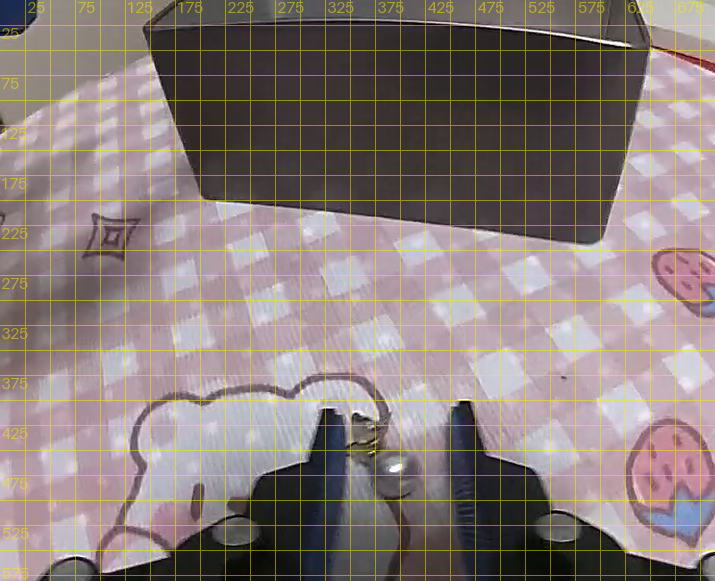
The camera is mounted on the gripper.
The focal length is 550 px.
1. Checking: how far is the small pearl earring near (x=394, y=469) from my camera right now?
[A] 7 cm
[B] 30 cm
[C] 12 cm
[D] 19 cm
[C] 12 cm
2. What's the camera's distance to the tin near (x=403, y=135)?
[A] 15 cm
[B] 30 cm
[A] 15 cm
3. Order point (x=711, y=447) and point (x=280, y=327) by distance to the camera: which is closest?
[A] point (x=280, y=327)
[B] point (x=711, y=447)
[B] point (x=711, y=447)
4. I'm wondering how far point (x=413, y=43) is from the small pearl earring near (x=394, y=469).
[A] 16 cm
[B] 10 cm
[B] 10 cm
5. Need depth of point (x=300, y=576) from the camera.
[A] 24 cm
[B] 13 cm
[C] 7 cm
[C] 7 cm
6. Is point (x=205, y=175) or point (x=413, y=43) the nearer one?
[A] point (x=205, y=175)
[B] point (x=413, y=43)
[B] point (x=413, y=43)
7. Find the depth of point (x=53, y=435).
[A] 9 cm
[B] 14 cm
[B] 14 cm
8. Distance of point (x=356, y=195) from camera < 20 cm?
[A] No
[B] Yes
[B] Yes
